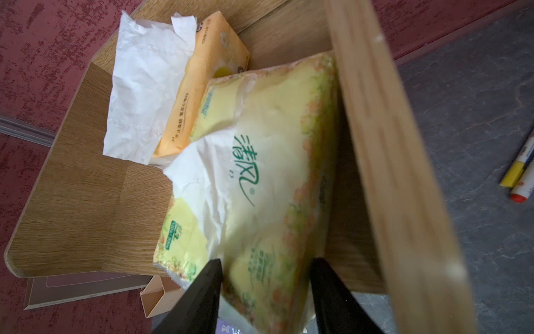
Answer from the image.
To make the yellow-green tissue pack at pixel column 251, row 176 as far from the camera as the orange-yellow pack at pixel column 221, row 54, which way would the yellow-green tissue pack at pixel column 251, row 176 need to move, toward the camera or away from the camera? away from the camera
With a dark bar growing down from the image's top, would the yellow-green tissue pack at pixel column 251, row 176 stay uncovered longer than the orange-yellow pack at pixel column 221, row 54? yes
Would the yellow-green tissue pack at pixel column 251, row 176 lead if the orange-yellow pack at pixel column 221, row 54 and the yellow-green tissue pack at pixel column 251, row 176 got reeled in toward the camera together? yes
